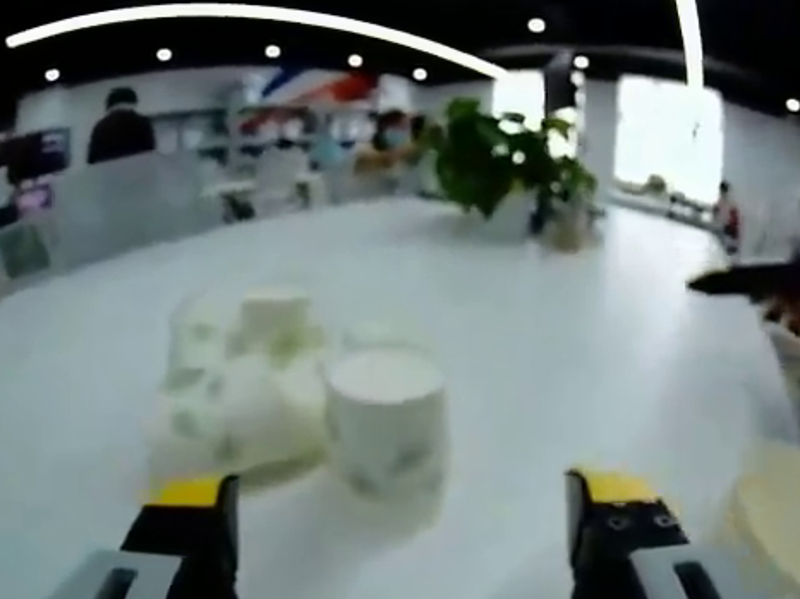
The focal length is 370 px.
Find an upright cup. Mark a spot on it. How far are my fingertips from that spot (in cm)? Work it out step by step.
Where the fingertips would meet: at (384, 461), depth ≈ 12.4 cm
Upright cup: at (385, 419), depth ≈ 13.6 cm
Ahead = object depth − fingertip depth = 13.6 − 12.4 = 1.2 cm
Right of the fingertips ≈ 0.0 cm
Down from the fingertips ≈ -1.3 cm
Distance = √(ahead² + right² + down²) = √(1.2² + 0.0² + (-1.3)²) = 1.8 cm
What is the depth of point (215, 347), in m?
0.223
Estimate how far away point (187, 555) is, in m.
0.062
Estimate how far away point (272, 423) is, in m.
0.175
